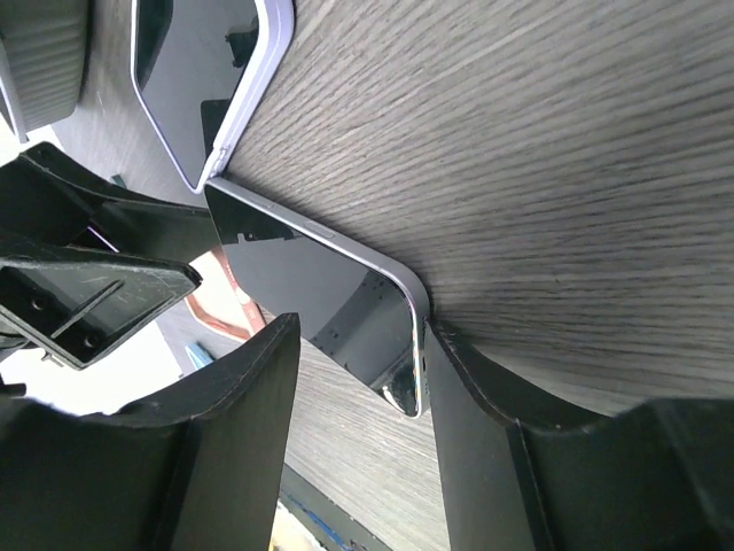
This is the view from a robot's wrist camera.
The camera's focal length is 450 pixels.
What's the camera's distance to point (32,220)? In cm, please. approx. 22.8cm
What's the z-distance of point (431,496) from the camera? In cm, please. approx. 21.4cm
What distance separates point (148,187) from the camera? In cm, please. approx. 37.8cm
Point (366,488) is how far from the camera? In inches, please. approx. 11.2in
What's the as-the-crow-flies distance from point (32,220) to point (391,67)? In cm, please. approx. 21.2cm
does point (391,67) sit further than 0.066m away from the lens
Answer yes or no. yes
